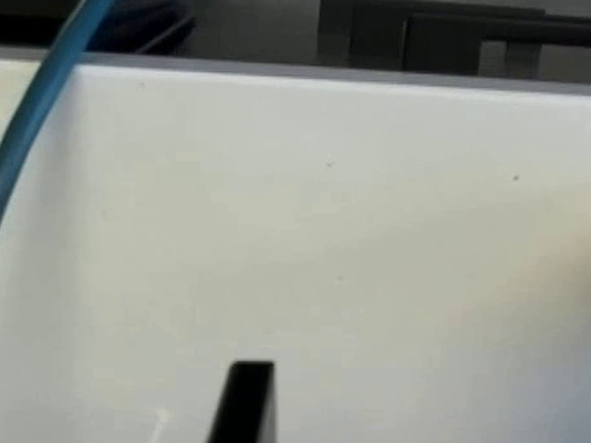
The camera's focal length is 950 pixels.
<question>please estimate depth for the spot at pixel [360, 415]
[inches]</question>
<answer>13.5</answer>
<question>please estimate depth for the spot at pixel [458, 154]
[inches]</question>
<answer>12.7</answer>
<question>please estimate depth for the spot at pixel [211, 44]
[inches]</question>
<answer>45.7</answer>
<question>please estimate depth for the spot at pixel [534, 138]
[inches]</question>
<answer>12.7</answer>
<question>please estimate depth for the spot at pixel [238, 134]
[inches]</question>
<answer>12.4</answer>
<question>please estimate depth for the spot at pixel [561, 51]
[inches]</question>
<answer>17.8</answer>
